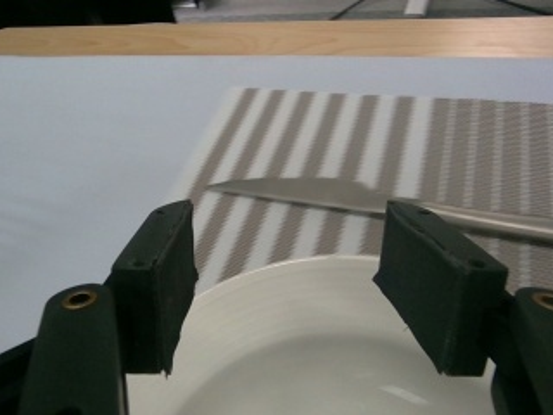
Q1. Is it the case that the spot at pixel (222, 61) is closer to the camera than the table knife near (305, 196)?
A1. No.

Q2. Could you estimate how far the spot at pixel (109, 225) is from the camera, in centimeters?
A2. Approximately 24.4 cm.

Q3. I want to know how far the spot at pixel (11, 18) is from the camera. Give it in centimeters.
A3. 122.7 cm from the camera.

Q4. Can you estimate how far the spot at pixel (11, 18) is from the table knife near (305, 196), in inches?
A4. Somewhere around 59.4 in.

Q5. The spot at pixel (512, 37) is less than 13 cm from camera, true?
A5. No.

